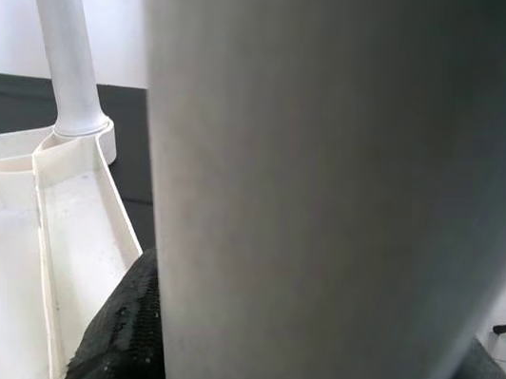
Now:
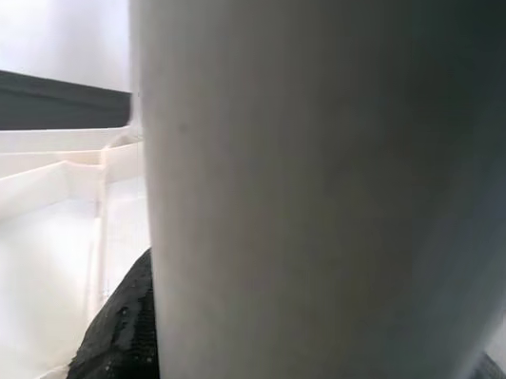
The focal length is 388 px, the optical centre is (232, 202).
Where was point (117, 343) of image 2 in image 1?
on the gripper
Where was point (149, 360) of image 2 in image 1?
on the gripper
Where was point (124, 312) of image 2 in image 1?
on the gripper
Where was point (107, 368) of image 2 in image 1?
on the gripper
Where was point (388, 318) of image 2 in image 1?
out of view
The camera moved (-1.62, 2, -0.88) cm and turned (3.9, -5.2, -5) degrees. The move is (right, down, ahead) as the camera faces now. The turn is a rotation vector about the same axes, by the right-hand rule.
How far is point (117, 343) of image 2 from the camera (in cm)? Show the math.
Same point in image 1: it moves with the camera, so can't triangulate
Estimated depth ~ 6.3 cm
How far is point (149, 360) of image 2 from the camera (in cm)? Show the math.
Same point in image 1: it moves with the camera, so can't triangulate
Estimated depth ~ 6.2 cm
